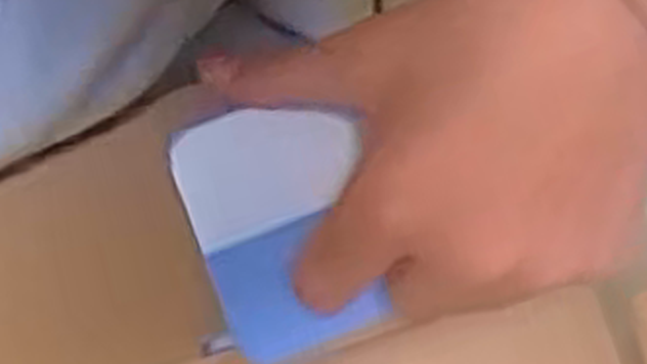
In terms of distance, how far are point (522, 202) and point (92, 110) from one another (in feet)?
0.40

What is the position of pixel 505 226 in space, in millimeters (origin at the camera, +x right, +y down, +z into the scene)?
(46, 11, 294)

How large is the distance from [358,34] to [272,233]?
70 millimetres

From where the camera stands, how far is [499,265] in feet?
0.98

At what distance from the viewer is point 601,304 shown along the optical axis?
38.6 cm

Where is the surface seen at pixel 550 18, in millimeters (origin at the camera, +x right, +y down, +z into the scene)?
(57, -41, 289)

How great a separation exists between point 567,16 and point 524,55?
1.5cm

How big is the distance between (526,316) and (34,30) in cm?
17.9

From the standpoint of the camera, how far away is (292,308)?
14.14 inches

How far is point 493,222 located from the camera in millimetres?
293

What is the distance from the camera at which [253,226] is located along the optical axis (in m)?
0.35

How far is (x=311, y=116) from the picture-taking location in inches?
13.52

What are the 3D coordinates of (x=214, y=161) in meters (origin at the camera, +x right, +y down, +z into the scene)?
(-0.031, -0.006, 0.343)

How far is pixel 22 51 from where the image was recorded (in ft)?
1.07

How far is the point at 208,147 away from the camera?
0.34 meters

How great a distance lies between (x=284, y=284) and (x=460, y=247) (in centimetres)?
7.7

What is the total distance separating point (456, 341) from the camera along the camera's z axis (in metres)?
0.39
